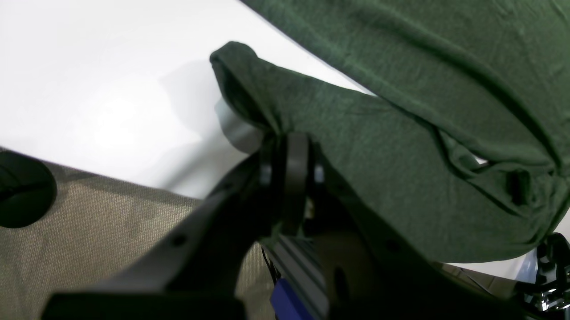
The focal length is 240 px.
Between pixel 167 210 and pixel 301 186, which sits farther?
pixel 167 210

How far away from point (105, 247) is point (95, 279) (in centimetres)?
10.8

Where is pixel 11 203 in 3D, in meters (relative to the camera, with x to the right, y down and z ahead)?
(-0.700, 0.103, 0.593)

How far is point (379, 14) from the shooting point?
186 mm

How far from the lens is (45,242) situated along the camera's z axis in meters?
0.663

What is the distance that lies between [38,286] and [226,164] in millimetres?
928

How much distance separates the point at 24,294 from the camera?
0.663 meters

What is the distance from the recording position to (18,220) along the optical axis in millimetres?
608

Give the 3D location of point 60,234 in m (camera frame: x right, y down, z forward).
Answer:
(-0.648, 0.203, 0.672)

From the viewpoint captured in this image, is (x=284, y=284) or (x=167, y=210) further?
(x=167, y=210)

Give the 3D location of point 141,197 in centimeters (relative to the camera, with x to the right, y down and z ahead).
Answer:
(-45.3, 10.8, 73.8)

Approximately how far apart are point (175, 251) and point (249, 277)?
1042mm

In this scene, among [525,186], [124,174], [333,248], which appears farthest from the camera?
[525,186]

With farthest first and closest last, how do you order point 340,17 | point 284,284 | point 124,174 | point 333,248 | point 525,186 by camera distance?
1. point 284,284
2. point 525,186
3. point 340,17
4. point 124,174
5. point 333,248

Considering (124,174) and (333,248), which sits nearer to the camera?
(333,248)

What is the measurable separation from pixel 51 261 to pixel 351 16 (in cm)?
96.2

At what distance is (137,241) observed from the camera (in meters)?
0.759

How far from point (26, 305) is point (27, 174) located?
394 millimetres

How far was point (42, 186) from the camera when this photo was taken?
2.031ft

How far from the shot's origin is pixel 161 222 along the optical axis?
77.5 centimetres

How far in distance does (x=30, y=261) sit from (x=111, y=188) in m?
0.288

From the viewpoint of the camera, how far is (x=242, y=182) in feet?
0.287

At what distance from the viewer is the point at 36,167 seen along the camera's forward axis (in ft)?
1.997
